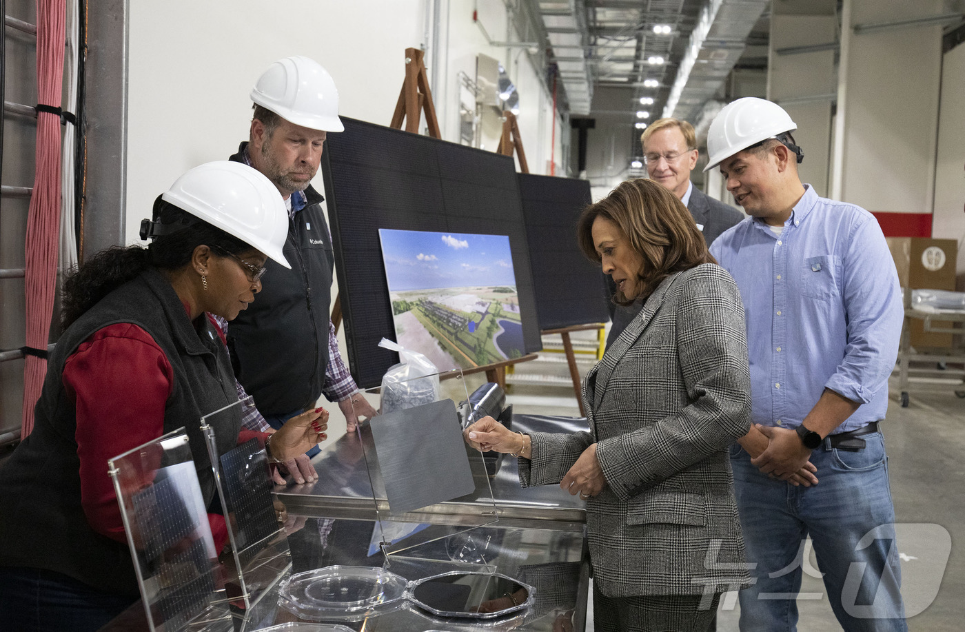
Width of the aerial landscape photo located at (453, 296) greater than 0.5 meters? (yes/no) yes
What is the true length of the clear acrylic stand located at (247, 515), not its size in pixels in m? ~0.35 meters
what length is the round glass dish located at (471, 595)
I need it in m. ~0.25 meters
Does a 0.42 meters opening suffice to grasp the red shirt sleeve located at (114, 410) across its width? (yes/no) yes
